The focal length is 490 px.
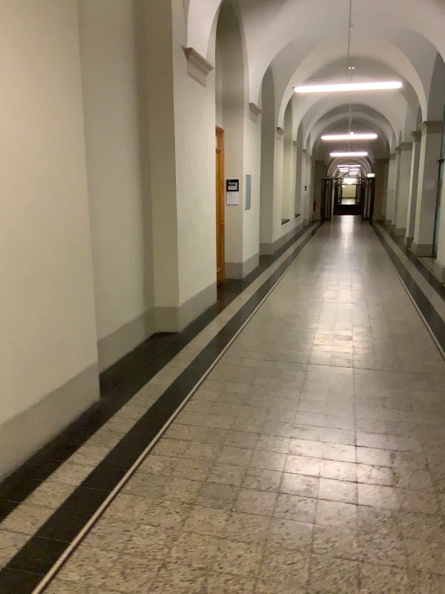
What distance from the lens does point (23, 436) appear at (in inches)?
111

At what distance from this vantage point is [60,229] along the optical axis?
3.12 m

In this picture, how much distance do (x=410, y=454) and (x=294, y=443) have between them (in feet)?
2.23

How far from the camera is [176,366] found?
434 centimetres

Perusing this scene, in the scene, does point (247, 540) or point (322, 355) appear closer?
point (247, 540)

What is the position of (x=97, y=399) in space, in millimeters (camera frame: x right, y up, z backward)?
(-937, -818, -3713)

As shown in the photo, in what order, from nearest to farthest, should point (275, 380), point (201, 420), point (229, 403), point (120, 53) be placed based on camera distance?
1. point (201, 420)
2. point (229, 403)
3. point (275, 380)
4. point (120, 53)

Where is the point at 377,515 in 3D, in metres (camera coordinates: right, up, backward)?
(0.76, -1.09, -2.39)

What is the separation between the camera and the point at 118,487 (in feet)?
8.57

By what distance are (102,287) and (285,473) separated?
2.27 metres

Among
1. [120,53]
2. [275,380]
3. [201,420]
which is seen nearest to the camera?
[201,420]

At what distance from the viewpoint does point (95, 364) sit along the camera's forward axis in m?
3.77

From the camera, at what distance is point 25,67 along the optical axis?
2.71 m

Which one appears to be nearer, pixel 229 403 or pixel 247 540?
pixel 247 540

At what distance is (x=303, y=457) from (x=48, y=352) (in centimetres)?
168

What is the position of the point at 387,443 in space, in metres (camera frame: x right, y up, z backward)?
(1.02, -0.94, -3.05)

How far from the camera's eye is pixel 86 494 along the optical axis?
101 inches

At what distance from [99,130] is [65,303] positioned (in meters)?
1.67

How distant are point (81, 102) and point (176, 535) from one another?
2.69 m

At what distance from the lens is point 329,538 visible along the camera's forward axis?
2.23 metres

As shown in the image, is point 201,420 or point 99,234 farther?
point 99,234

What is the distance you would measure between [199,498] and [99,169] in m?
2.75

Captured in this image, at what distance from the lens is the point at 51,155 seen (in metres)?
2.97
